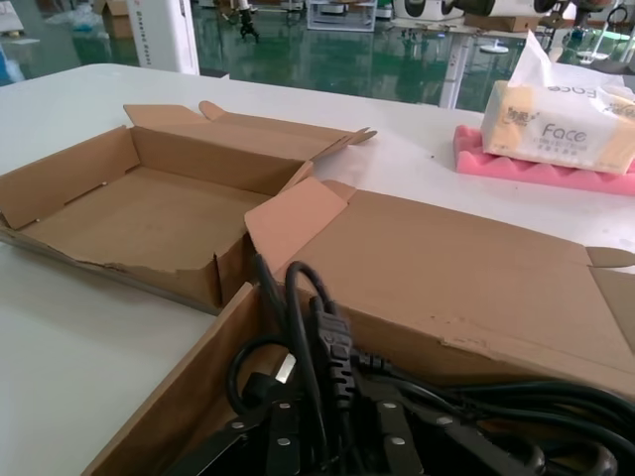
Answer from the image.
Prompt: Find any box wall and give the pixel. If something is missing from the image, reply "can't see it".
Response: 190,388

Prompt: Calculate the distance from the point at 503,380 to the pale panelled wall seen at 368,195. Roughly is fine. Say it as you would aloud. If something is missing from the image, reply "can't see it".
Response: can't see it

